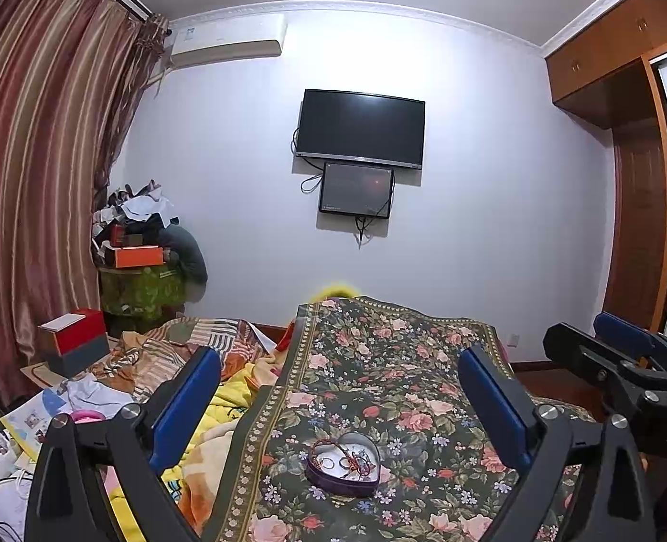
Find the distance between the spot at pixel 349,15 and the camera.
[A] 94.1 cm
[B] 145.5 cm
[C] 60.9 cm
B

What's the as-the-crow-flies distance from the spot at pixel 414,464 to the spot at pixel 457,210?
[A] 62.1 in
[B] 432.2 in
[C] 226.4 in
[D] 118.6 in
A

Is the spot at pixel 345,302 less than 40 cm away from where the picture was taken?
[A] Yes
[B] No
B

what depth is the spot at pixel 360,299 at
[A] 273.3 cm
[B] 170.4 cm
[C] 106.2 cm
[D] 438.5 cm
C

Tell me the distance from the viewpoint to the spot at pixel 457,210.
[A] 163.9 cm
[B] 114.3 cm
A

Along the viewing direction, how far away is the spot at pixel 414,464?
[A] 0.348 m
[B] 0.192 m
A

